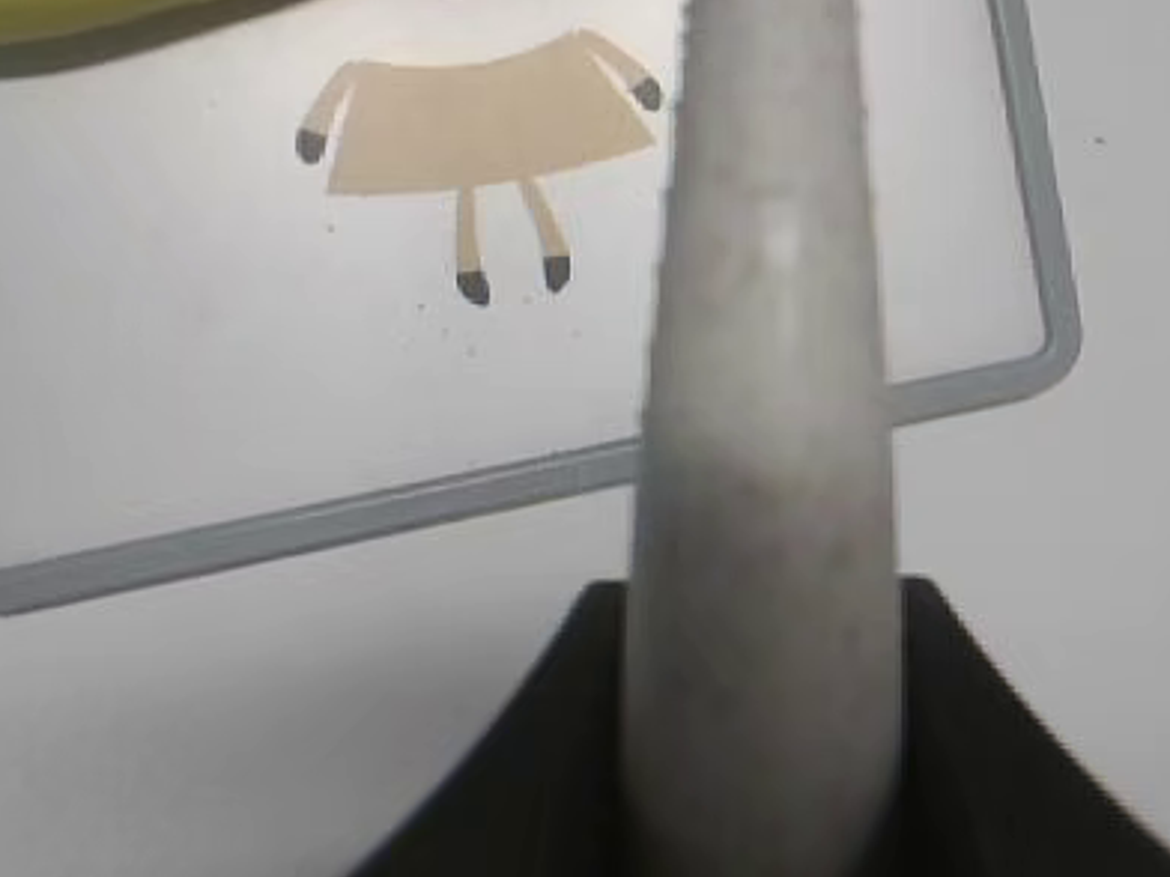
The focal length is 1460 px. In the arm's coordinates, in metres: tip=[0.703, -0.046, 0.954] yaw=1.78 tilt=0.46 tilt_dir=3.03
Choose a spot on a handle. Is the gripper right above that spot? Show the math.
Handle: at (759, 419)
Where the gripper would land: (764, 699)
Error right in the image ≈ -0.005 m
Error up in the image ≈ 0.024 m
Image right, in the arm's axes = (cos(yaw), sin(yaw)) = (cos(1.78), sin(1.78)) = (-0.208, 0.978)
Image up, in the arm's axes = (-sin(yaw), cos(yaw)) = (-0.978, -0.208)
Move = error right × image right + error up × image up = -0.005 × (-0.208, 0.978) + 0.024 × (-0.978, -0.208) = (-0.022, -0.010) m
Target = tip + move = (0.703, -0.046) + (-0.022, -0.010) = (0.681, -0.056) m
Distance to move = √((-0.022)² + (-0.010)²) = 0.024 m
Lined up (within 0.02 m)? 0.024 ≥ 0.02, so no
